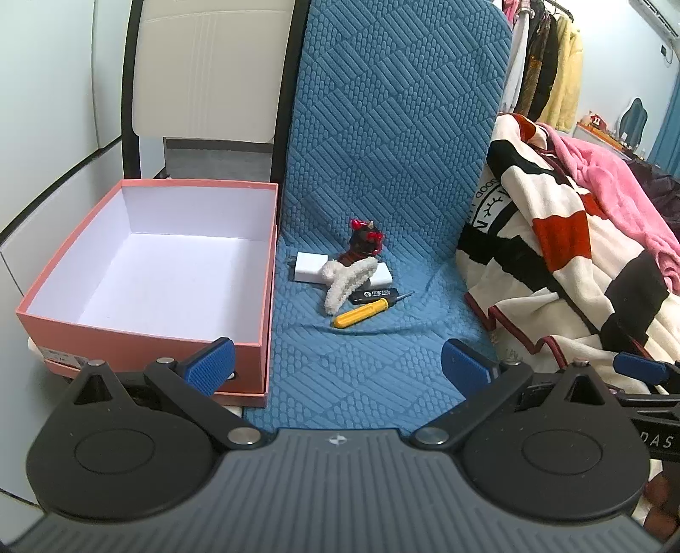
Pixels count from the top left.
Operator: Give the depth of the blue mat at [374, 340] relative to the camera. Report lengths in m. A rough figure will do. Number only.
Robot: 0.45
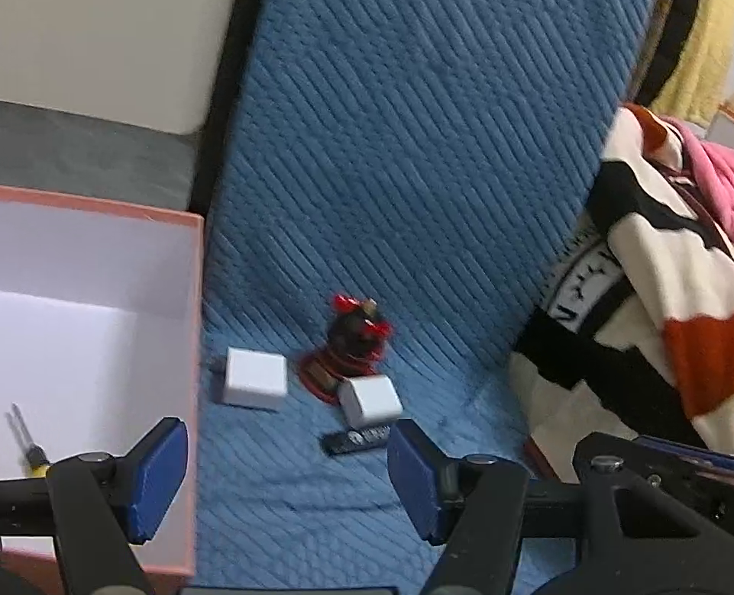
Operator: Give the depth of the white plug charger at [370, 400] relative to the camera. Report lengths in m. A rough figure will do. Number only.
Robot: 0.51
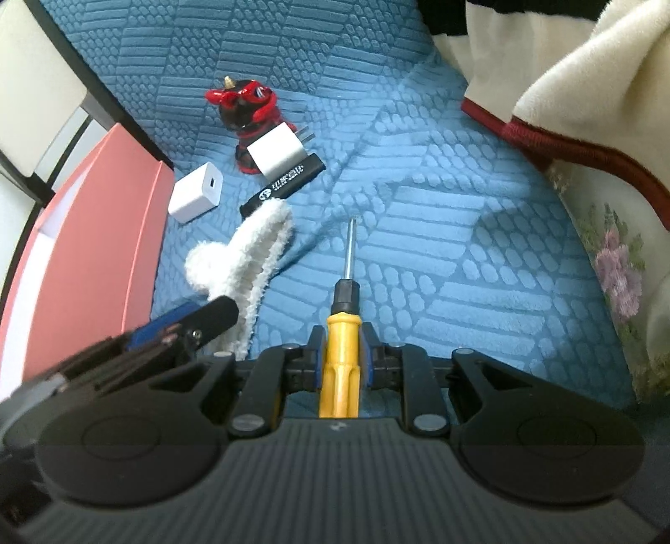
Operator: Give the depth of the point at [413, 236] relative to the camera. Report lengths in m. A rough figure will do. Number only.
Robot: 0.19
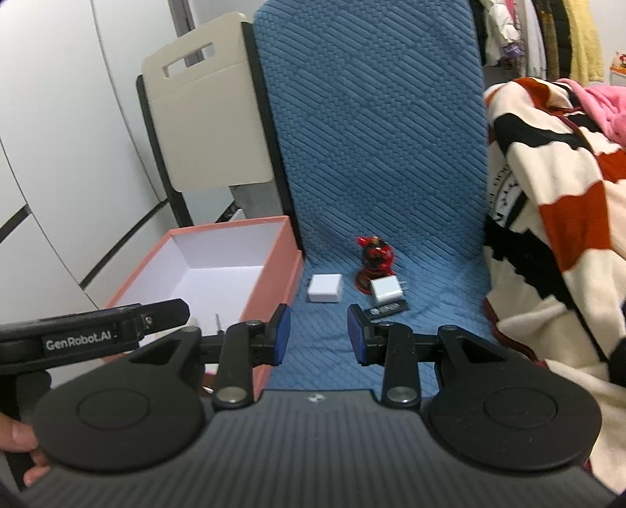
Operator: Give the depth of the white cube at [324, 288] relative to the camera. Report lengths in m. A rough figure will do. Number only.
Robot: 0.49
